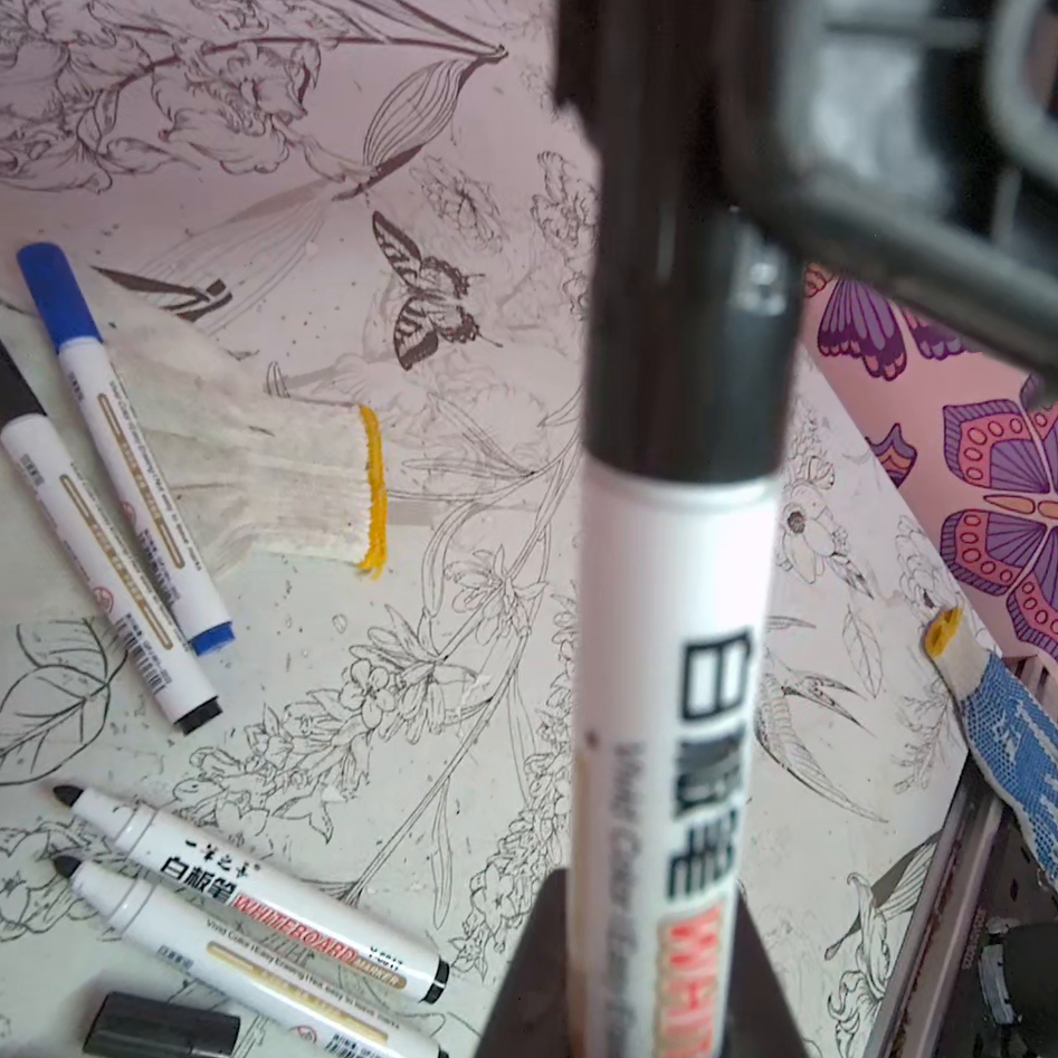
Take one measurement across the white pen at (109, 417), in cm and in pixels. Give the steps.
Actual size ≈ 14.0 cm
Endpoints: (31, 245), (215, 649)
Size in pixels = √((215 − 31)² + (649 − 245)²) = 444 px
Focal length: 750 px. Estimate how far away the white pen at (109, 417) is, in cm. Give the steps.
Depth = focal length × actual size ÷ size in pixels = 750 × 14.0 ÷ 444 = 23.6 cm
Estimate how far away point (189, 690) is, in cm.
23.1
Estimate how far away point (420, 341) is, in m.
0.38
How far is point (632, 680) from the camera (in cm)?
5.0
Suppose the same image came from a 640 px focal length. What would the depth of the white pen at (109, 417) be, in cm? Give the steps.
Depth = focal length × actual size ÷ size in pixels = 640 × 14.0 ÷ 444 = 20.2 cm
